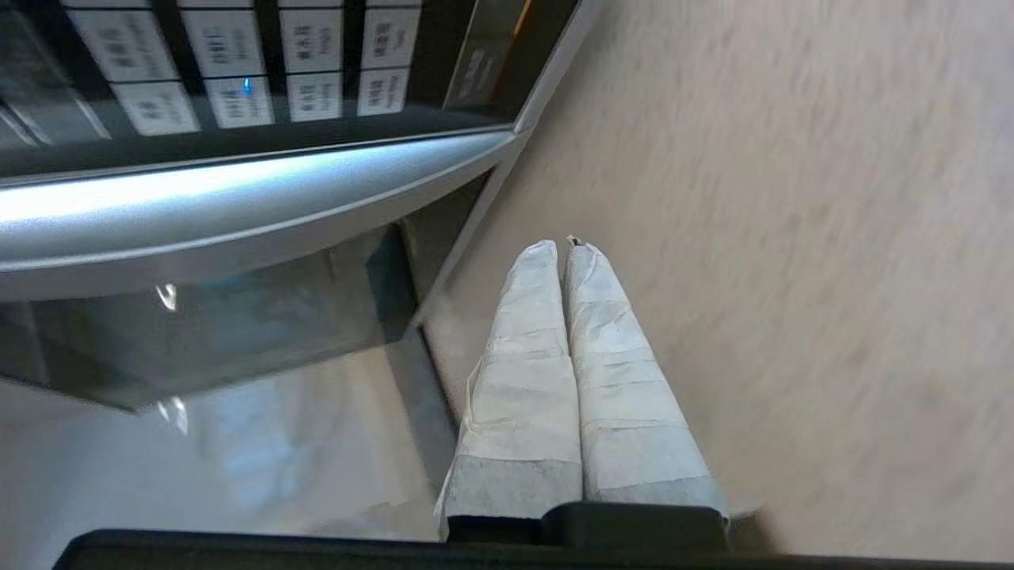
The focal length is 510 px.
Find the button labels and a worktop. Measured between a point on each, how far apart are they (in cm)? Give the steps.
Button labels: pixel (230, 63), depth ≈ 13.6 cm
Worktop: pixel (792, 238), depth ≈ 15.7 cm
Gap across the image ≈ 16.8 cm
Depth gap = 15.7 − 13.6 = 2.1 cm
Total distance = √(gap across the image² + depth gap²) = √(16.8² + 2.1²) = 16.9 cm
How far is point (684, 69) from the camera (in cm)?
17.9
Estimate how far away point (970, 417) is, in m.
0.125
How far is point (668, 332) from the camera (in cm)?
21.8
